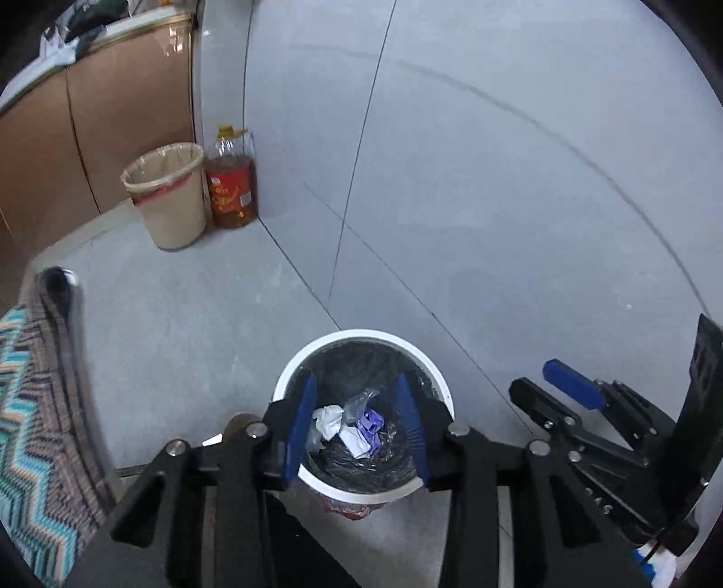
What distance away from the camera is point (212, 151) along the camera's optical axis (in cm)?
67.9

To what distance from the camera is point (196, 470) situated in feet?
0.20

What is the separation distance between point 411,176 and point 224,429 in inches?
23.66

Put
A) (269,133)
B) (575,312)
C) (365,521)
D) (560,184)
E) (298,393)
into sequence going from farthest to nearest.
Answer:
(269,133) > (365,521) > (575,312) > (560,184) > (298,393)

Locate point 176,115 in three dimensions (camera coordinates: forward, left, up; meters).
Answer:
(0.648, 0.642, 0.669)

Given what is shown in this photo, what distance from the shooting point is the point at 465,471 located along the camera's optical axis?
61mm

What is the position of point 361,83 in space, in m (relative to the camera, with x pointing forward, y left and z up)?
(0.309, -0.005, 0.320)

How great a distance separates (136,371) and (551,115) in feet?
2.93

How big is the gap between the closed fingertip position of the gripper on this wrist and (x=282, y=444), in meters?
0.06

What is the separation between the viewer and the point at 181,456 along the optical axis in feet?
0.21

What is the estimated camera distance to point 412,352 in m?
0.41

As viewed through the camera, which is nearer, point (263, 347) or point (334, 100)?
point (334, 100)

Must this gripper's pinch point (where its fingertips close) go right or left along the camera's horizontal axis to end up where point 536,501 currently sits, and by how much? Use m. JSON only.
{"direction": "right", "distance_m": 0.045}

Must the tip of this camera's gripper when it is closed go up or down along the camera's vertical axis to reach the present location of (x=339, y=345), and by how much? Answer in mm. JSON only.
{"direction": "down", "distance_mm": 26}

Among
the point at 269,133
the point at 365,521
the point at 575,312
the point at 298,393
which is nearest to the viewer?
the point at 298,393

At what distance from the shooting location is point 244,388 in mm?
585

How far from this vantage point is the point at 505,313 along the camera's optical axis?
0.30 metres

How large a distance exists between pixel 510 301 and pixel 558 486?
277 millimetres

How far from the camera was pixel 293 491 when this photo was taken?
47.0 cm

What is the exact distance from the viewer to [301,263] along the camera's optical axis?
767mm

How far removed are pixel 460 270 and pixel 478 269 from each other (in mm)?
29

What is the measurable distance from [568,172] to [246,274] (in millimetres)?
792

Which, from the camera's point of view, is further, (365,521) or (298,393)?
(365,521)

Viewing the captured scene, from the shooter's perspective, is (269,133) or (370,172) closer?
(370,172)

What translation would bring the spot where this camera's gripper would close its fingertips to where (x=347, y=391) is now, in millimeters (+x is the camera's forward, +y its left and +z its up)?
(372, 20, -127)

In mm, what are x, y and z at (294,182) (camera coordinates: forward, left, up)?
(597, 150, 288)

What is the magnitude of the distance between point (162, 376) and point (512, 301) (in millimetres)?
731
